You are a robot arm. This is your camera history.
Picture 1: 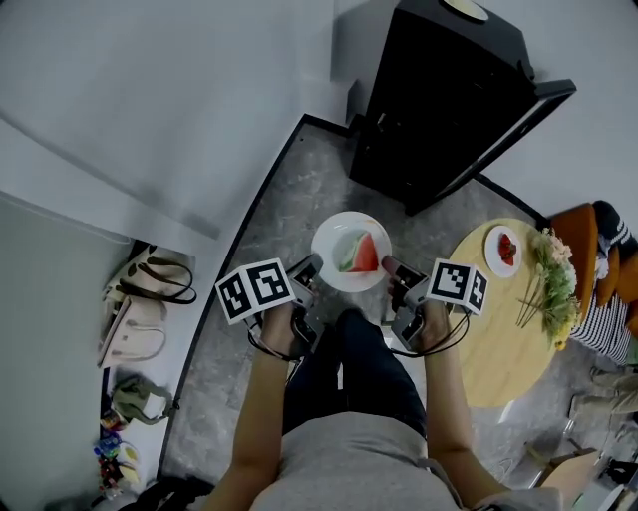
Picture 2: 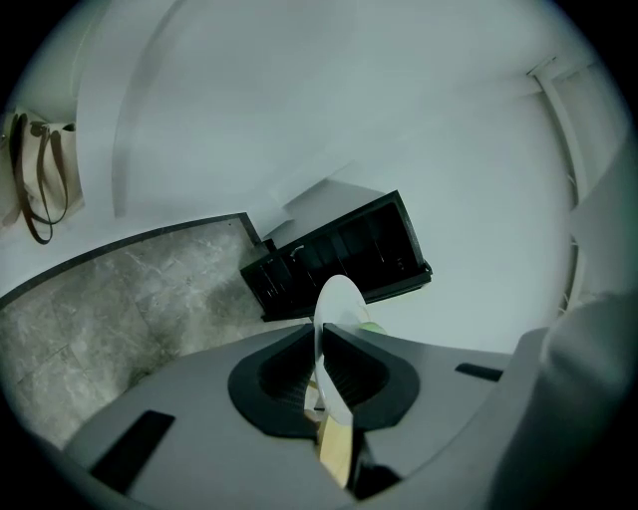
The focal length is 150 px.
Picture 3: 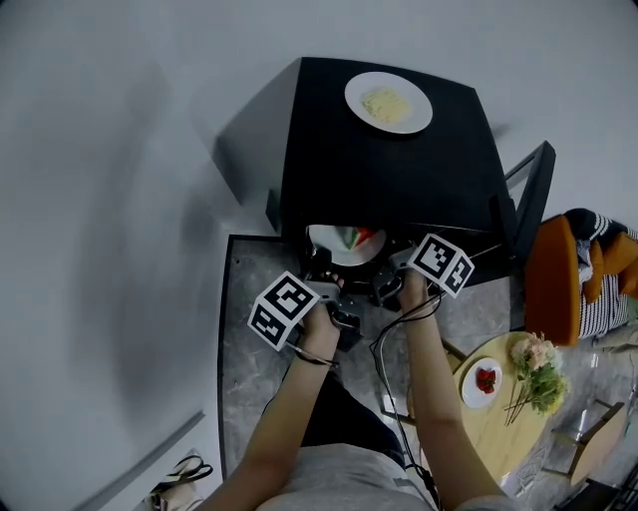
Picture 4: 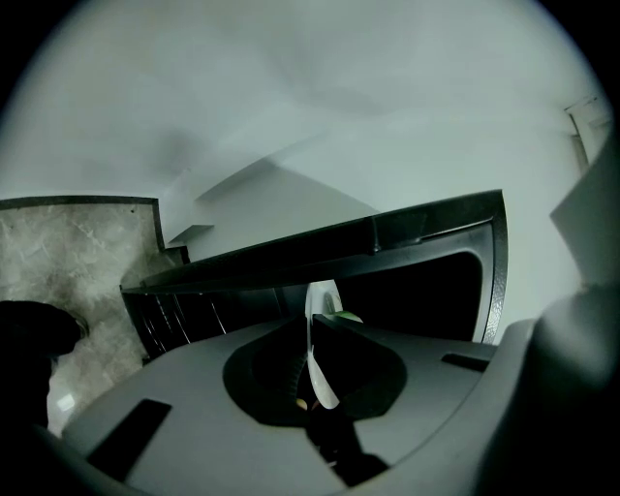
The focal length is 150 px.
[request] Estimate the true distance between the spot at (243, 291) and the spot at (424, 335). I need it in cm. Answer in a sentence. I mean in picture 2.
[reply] The spot at (243, 291) and the spot at (424, 335) sit about 149.1cm from each other.
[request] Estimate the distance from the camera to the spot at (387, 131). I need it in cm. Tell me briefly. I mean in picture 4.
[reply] Measured from the camera, the spot at (387, 131) is 33.8cm away.
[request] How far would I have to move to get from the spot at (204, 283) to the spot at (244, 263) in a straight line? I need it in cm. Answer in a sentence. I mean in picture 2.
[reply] The estimated distance from the spot at (244, 263) to the spot at (204, 283) is 32.6cm.
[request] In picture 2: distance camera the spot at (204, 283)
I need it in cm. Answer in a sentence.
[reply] Seen from the camera, the spot at (204, 283) lies at a depth of 74.9cm.
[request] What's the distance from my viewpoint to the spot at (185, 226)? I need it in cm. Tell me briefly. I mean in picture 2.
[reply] The spot at (185, 226) appears at a camera distance of 72.4cm.
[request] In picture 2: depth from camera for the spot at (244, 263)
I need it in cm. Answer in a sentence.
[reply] Judging by eye, the spot at (244, 263) is 103.7cm from the camera.
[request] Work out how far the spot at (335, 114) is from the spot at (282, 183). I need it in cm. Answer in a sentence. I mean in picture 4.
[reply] The real-world distance between the spot at (335, 114) and the spot at (282, 183) is approximately 26.5cm.
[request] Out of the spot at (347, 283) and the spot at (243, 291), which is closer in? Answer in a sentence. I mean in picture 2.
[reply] Comparing the spot at (347, 283) and the spot at (243, 291), the smaller distance from the camera belongs to the spot at (347, 283).
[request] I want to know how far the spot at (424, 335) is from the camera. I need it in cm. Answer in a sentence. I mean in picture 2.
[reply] The photo places the spot at (424, 335) at a depth of 103.8cm.
